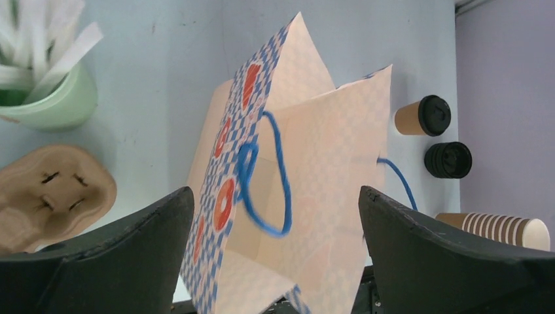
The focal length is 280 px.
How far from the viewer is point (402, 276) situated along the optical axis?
0.317ft

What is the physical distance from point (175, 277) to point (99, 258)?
58 mm

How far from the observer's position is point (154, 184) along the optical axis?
436 mm

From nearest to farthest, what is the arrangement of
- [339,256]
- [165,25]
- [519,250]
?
[519,250]
[339,256]
[165,25]

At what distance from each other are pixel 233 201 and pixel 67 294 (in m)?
0.158

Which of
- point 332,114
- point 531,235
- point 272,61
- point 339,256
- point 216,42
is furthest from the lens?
point 531,235

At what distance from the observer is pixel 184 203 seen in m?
0.132

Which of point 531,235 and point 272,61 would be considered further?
point 531,235

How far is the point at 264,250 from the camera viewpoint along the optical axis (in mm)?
476

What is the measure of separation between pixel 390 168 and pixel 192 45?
1.627 ft

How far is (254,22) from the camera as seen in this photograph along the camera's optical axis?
0.522m

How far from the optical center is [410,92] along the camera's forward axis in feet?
2.297

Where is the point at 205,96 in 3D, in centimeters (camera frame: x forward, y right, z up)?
(47.7, -12.5, 10.4)

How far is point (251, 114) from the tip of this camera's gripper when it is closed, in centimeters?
11.1

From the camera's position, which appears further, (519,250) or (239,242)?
(239,242)

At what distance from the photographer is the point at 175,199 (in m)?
0.122

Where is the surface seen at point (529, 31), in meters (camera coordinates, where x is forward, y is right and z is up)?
(0.697, 0.626, 0.317)

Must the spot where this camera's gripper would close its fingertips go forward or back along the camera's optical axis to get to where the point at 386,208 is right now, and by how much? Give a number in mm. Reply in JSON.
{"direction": "back", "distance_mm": 38}

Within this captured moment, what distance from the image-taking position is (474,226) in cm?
62.4

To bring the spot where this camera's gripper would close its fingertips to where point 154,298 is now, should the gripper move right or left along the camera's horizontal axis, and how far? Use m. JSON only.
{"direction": "left", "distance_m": 0.044}

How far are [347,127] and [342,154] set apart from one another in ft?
0.110

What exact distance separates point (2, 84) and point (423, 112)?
2.119ft

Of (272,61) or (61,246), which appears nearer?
(61,246)

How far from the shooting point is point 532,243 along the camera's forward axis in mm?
530

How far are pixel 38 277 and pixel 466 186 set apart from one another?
0.980 metres

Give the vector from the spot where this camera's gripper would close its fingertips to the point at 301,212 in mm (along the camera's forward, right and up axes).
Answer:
(243, 33, -59)

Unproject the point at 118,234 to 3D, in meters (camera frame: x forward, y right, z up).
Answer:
(0.083, -0.048, -0.023)
